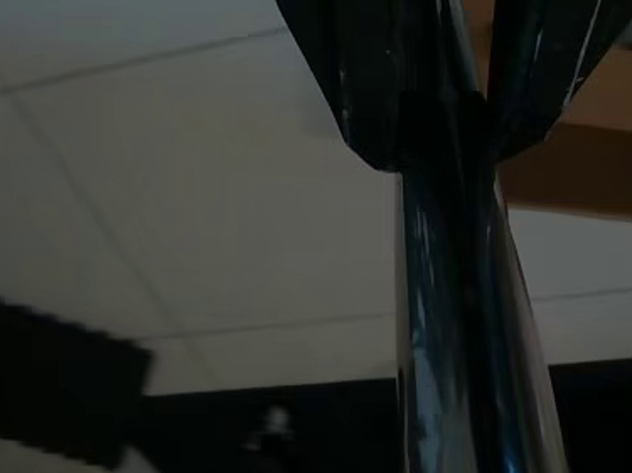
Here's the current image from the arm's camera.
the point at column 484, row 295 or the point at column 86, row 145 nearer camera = point at column 484, row 295
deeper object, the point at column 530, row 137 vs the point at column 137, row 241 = point at column 137, row 241
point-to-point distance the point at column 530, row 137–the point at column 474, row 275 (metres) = 0.025
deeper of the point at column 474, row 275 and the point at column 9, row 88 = point at column 9, row 88
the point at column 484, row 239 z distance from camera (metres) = 0.083
